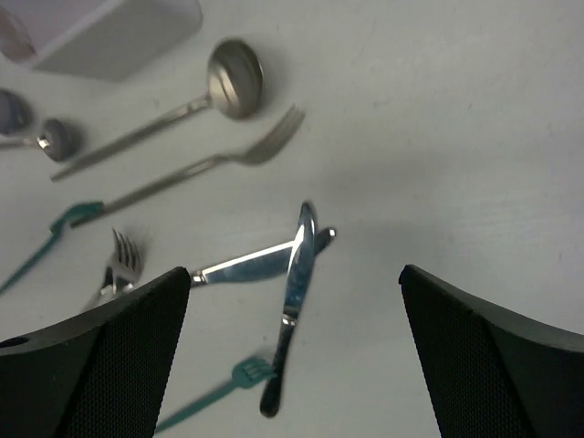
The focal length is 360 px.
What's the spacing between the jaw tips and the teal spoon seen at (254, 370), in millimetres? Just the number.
180
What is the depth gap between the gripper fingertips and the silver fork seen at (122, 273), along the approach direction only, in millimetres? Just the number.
80
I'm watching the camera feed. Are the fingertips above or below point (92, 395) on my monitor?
above
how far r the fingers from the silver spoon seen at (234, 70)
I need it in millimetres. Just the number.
137
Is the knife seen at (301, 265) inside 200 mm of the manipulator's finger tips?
yes
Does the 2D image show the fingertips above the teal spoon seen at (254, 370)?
yes
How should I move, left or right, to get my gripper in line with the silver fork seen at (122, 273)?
left
